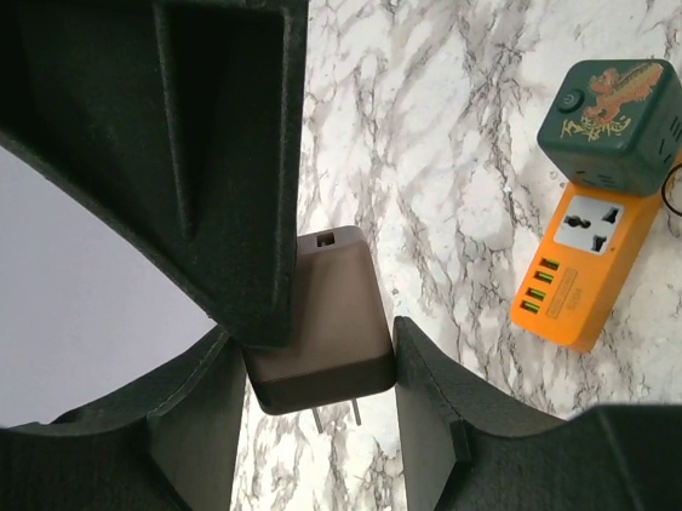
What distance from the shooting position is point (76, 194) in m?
0.098

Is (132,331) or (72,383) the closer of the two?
(72,383)

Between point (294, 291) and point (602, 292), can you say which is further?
point (602, 292)

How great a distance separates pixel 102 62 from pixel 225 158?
29 millimetres

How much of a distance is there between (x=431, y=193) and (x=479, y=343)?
0.494ft

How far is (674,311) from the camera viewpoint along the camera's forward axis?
282 millimetres

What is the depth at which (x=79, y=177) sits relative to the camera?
0.323ft

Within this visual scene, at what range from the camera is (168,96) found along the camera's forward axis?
9.0 cm

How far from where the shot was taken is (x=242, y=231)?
0.107m

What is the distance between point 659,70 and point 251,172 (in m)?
0.241

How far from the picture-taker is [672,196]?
0.301m

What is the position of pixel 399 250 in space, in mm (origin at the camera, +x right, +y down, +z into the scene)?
(55, -5, 454)

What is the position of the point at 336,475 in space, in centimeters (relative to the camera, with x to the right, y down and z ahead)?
(-0.5, 20.3, 43.1)

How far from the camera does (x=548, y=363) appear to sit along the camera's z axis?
0.326 meters

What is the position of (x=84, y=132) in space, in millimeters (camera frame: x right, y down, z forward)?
(-53, -25, 97)

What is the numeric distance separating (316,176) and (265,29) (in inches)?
19.63

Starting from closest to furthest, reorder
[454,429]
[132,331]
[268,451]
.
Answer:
[454,429] → [268,451] → [132,331]

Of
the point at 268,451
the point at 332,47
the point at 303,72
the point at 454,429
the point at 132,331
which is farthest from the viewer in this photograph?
the point at 332,47

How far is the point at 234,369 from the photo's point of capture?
0.399ft

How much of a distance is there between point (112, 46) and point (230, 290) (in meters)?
0.056

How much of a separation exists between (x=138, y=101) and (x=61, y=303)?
19.74 inches

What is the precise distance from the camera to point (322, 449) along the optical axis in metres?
0.451
